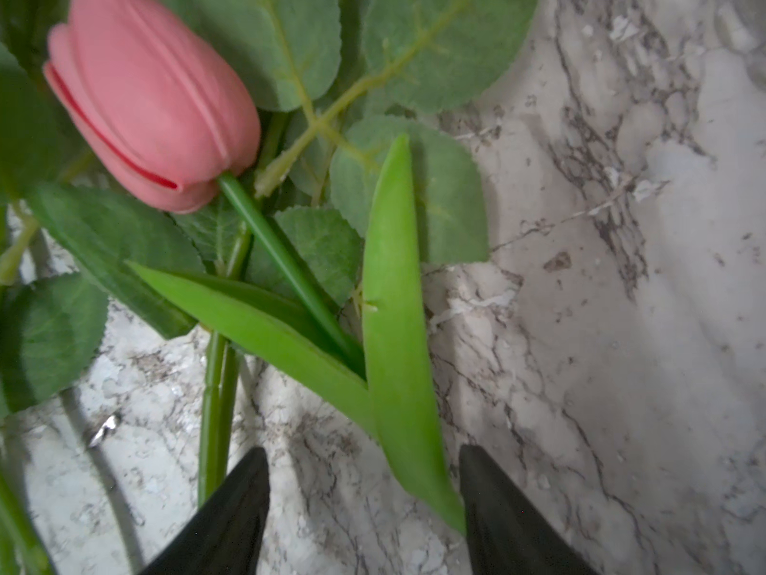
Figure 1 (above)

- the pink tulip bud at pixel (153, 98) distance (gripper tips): 102mm
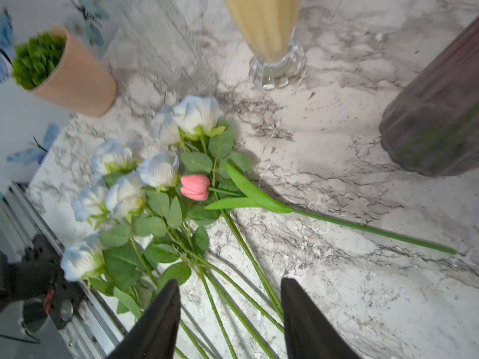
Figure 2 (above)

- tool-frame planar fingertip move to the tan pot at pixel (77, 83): left by 280mm; up by 68mm
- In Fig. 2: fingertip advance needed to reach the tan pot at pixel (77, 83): 342mm
